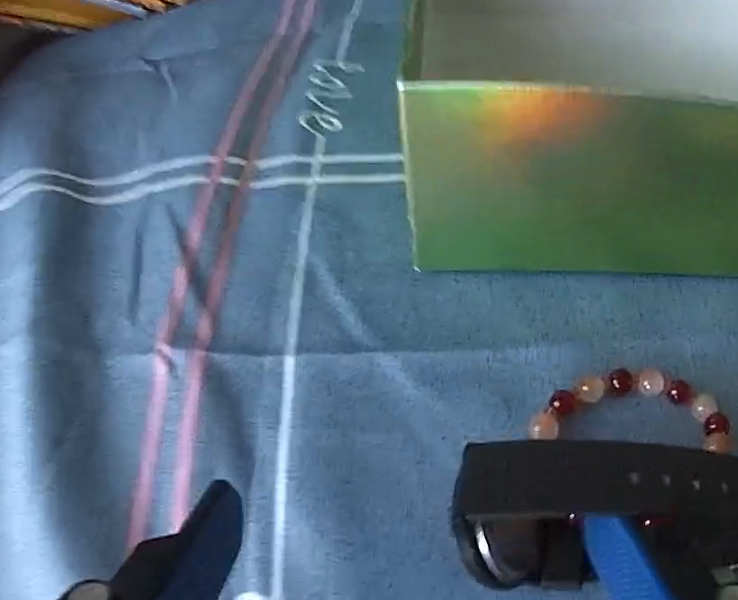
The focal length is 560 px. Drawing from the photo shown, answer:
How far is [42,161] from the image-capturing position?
0.884 ft

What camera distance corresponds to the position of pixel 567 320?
0.554 feet

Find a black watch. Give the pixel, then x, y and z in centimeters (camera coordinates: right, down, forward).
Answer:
(628,491), at (5.2, 3.8, 9.7)

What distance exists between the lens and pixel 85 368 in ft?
0.596

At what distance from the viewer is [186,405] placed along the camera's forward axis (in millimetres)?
168

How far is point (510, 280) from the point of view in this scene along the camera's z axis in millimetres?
181

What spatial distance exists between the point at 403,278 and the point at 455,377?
1.65 inches

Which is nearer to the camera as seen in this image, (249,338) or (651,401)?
(651,401)

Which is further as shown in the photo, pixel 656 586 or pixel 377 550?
pixel 377 550

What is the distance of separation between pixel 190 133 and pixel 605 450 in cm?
23.8

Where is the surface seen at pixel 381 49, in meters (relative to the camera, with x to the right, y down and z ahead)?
(0.005, -0.140, 0.286)

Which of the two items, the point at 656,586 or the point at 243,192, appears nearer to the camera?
the point at 656,586

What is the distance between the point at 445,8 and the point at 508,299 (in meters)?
0.181

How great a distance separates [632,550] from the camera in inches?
3.21

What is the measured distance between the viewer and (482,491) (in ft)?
0.355

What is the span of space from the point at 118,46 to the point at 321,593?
15.06 inches

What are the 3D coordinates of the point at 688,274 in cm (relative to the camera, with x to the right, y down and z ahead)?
(11.0, -1.1, 16.9)

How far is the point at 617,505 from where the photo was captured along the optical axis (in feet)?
0.312
